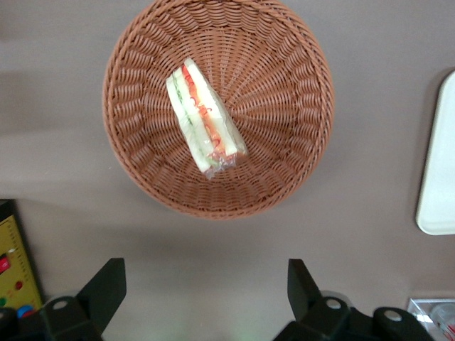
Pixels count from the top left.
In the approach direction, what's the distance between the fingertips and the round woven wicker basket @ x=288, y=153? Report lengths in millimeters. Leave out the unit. 246
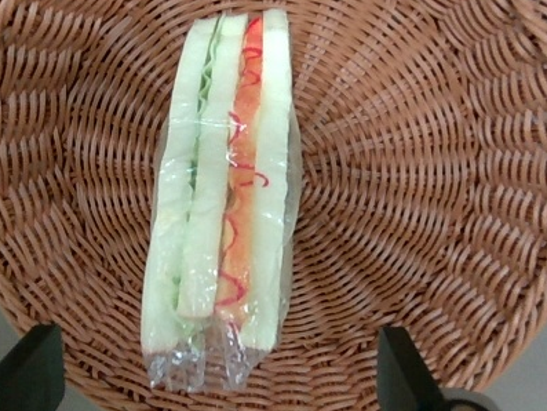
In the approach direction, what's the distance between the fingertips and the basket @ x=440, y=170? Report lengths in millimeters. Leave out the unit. 117
